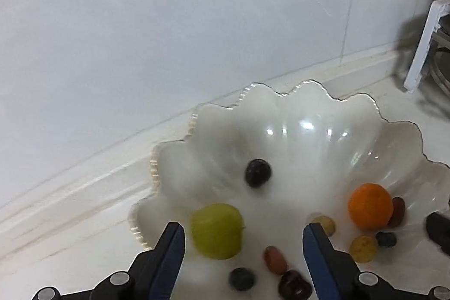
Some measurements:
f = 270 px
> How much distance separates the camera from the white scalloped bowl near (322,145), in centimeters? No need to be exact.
Approx. 29 cm.
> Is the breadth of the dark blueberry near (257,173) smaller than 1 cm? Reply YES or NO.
NO.
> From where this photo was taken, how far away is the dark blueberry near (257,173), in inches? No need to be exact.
Approx. 10 in.
